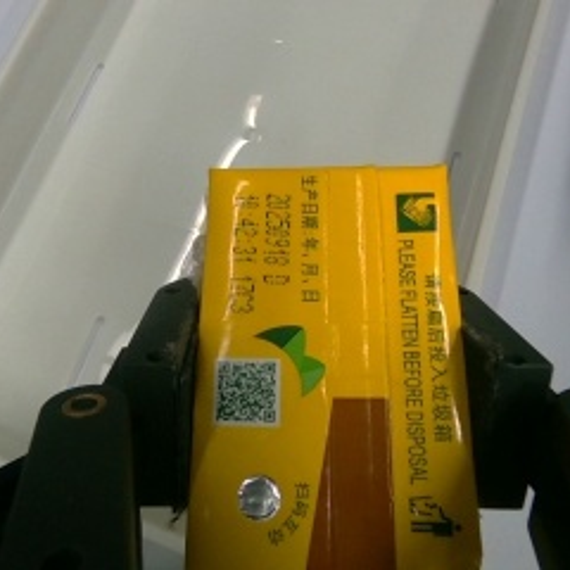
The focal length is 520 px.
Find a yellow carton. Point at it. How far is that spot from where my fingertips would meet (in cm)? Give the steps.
Where the fingertips would meet: pixel (310, 319), depth ≈ 11.4 cm
Yellow carton: pixel (333, 480), depth ≈ 7.5 cm
Ahead = object depth - fingertip depth = 7.5 - 11.4 = -3.9 cm
Right of the fingertips ≈ 0.0 cm
Down from the fingertips ≈ 2.1 cm
Straight-line distance = sqrt(ahead^2 + right^2 + down^2) = sqrt((-3.9)^2 + 0.0^2 + 2.1^2) = 4.4 cm
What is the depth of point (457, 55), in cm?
23.5
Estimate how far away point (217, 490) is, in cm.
7.5
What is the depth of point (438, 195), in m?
0.090
